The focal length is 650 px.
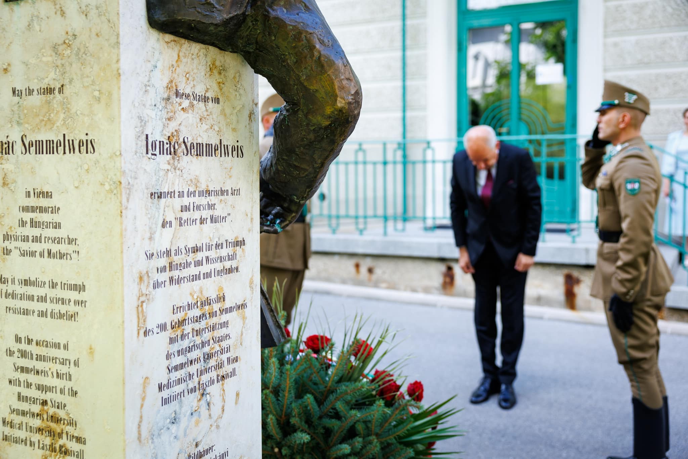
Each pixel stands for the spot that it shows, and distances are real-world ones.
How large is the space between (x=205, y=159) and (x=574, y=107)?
26.0ft

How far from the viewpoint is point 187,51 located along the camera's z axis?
4.90 feet

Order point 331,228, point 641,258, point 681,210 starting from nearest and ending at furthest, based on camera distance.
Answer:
point 641,258 → point 681,210 → point 331,228

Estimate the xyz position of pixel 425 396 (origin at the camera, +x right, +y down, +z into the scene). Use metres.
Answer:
(0.54, 1.10, 4.34)

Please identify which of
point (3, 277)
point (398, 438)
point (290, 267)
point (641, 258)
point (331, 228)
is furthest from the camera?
point (331, 228)

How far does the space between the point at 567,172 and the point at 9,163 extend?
23.7 ft

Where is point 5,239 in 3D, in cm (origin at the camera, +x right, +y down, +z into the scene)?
(-78, 2, 151)

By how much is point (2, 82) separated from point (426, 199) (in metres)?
7.55

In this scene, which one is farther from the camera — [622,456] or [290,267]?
[290,267]

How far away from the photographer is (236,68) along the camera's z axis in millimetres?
1644

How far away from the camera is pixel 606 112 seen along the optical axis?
11.5ft

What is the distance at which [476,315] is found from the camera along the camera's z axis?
461 centimetres

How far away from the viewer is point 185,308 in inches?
60.0

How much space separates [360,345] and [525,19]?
7.20 meters

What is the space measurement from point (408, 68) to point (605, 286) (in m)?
6.31

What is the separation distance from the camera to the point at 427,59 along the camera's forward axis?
9.02 metres

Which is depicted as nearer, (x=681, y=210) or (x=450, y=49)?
(x=681, y=210)

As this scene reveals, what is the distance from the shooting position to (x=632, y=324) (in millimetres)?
3244

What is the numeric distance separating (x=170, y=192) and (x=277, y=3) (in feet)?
1.61

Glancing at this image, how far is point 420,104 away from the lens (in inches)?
359

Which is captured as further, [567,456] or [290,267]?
[290,267]

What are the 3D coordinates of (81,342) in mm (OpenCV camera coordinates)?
(-569, 246, 1418)

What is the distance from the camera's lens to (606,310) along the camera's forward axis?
3354mm
